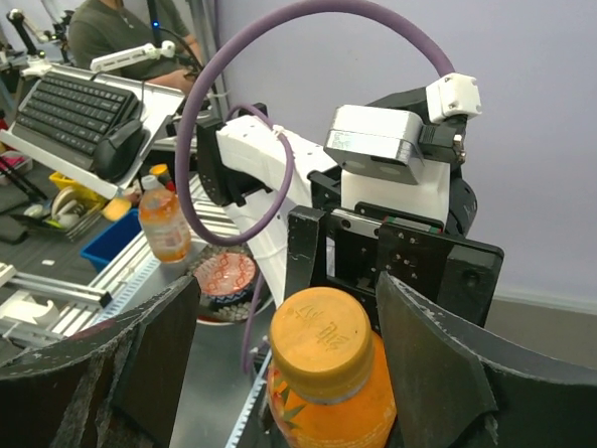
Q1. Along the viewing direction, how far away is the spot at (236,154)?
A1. 46.2 cm

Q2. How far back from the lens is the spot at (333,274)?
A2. 25.8 cm

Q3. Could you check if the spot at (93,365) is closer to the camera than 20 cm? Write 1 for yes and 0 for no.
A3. 1

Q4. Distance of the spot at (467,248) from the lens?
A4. 18.4 cm

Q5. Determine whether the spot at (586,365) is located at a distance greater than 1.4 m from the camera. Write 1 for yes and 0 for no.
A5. 0

